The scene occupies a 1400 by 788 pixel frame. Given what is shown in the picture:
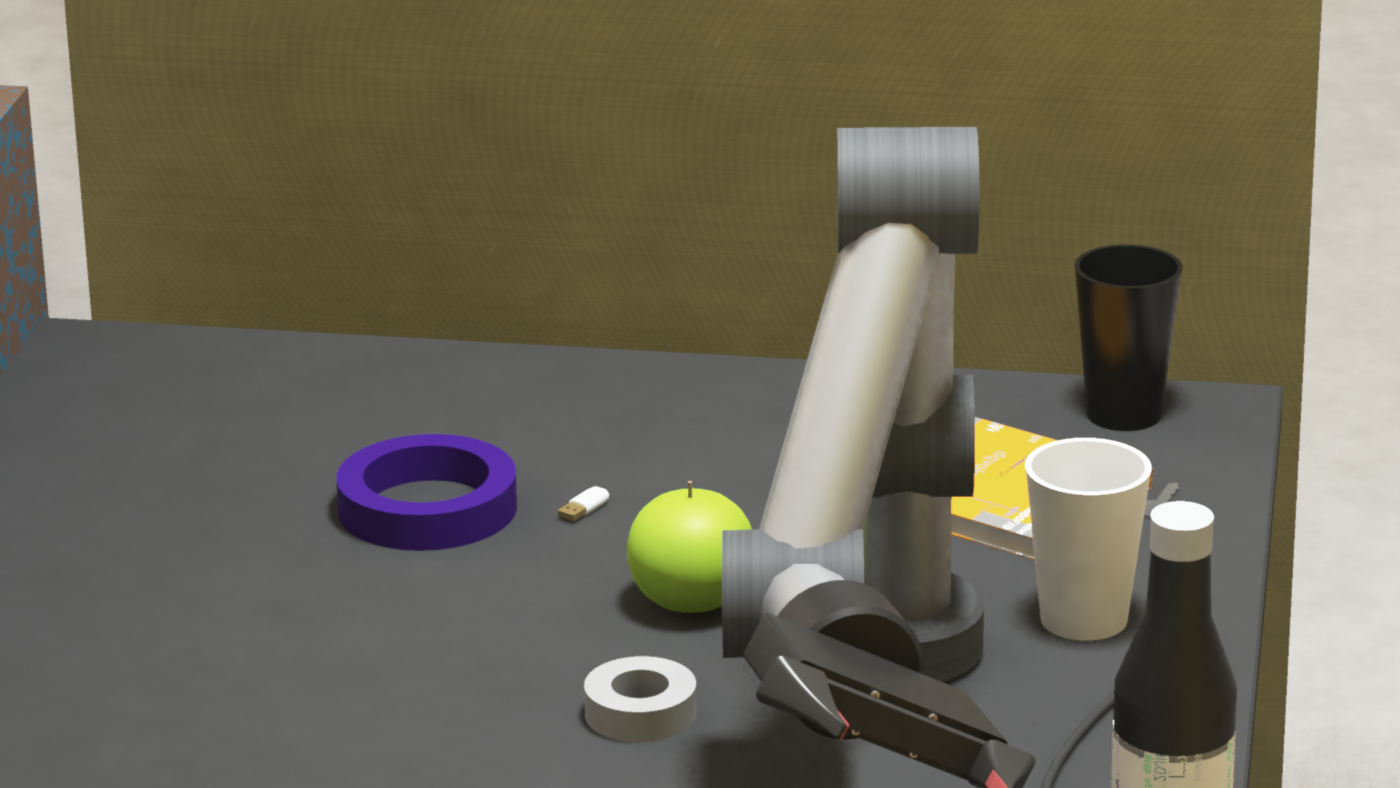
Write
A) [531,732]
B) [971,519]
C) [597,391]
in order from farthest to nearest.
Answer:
1. [597,391]
2. [971,519]
3. [531,732]

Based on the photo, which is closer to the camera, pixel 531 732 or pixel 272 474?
pixel 531 732

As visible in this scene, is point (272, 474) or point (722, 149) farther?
point (722, 149)

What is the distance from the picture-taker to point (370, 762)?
7.506 ft

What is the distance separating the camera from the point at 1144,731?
2.057 meters

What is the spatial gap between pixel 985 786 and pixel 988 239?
84.1 centimetres

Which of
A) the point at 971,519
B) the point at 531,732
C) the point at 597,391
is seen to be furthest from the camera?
the point at 597,391

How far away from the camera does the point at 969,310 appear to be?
2881mm

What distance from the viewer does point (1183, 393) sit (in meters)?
2.685

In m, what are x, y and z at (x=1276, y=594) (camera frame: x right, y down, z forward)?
(0.400, 0.139, 2.936)

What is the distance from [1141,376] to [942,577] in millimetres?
323

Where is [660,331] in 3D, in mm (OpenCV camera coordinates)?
(-27, -43, 2926)

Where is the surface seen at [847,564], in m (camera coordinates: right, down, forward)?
(0.077, 0.089, 2.202)

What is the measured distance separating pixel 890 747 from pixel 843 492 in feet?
0.601

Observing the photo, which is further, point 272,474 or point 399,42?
point 399,42

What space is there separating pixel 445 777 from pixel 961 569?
0.369 m

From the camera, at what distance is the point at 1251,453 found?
8.554 ft

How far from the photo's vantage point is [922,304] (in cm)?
224.0

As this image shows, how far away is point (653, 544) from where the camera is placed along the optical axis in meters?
2.401

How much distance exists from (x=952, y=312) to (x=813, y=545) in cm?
16.2

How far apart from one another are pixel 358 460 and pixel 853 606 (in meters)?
0.530

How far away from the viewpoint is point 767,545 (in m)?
2.211

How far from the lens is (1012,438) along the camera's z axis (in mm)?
2598
